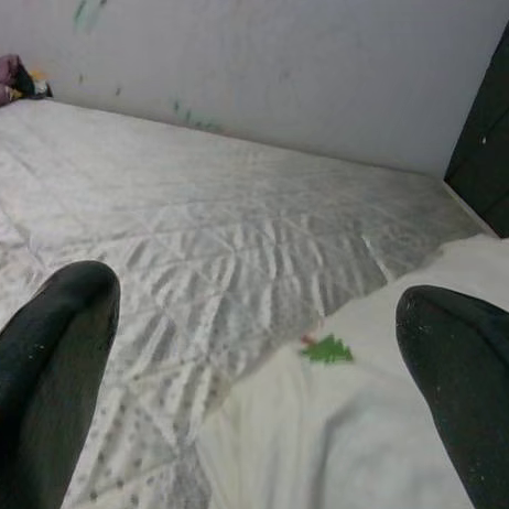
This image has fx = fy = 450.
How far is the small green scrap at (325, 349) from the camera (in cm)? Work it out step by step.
Real span ~ 3.8 cm
Edges: (301, 353), (348, 346)
Apparent span = sqrt((348 - 301)**2 + (353 - 346)**2) = 48 px
Depth = focal length * real span / apparent span = 450 * 3.8 / 48 = 35.6 cm
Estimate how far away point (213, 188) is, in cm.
96.0
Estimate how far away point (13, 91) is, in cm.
127.5
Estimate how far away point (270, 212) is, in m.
0.906
